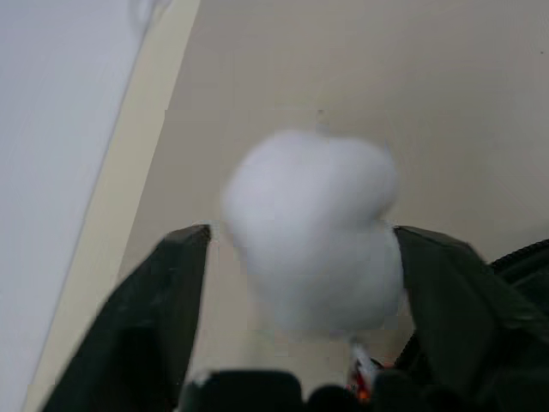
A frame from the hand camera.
**Question:** How far into the scene is pixel x=165, y=291, counting from the camera?
**Answer:** 6.5 centimeters

**Question:** what is distance of pixel x=176, y=250 to the camera
**Answer:** 7.5 centimeters

**Question:** How far off is pixel x=325, y=172 from whoever took this picture?
**Answer:** 8.5 centimeters

